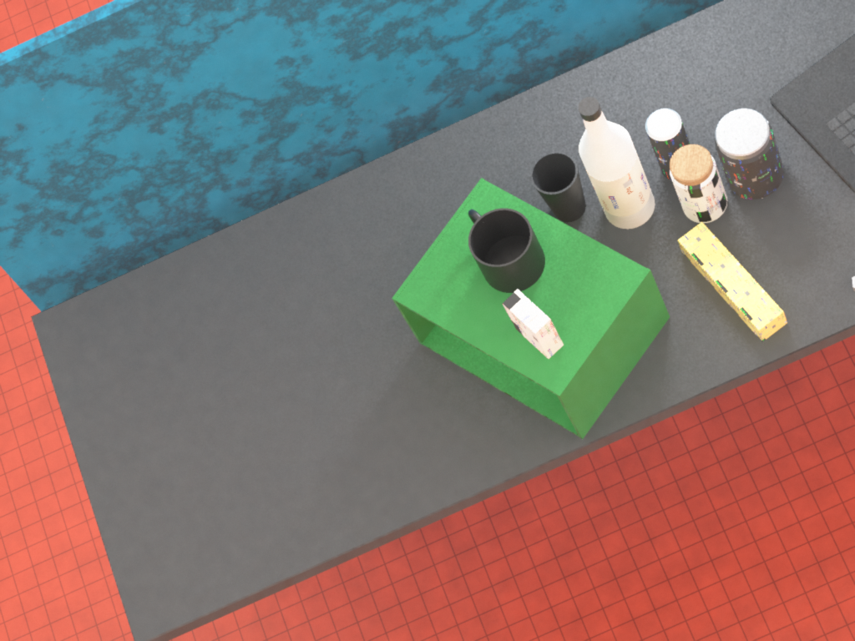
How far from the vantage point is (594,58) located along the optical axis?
423.4 centimetres

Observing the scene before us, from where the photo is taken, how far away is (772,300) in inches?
149.60

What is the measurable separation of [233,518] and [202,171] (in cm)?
56.5

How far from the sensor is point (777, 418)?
4770 millimetres

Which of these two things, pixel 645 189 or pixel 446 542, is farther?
pixel 446 542

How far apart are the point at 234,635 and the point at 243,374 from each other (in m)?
0.983

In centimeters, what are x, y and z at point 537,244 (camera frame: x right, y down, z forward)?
(15.4, -10.7, 374.2)

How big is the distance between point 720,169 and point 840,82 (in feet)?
0.715

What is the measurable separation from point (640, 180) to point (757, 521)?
1035 mm

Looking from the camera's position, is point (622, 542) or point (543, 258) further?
point (622, 542)

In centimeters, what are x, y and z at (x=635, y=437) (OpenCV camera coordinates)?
(37.6, 21.2, 482.5)

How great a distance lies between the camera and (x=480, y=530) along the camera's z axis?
15.832 ft

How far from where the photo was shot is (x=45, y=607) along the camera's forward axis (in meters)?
4.986

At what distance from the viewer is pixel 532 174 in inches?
153.74

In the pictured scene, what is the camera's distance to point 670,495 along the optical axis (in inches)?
187.39

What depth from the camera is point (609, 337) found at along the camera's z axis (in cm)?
373.2

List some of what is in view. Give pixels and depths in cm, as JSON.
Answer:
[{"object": "jar", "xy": [749, 153], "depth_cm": 380.0}, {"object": "bottle", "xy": [614, 169], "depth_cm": 379.2}]

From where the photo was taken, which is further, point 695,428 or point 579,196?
point 695,428
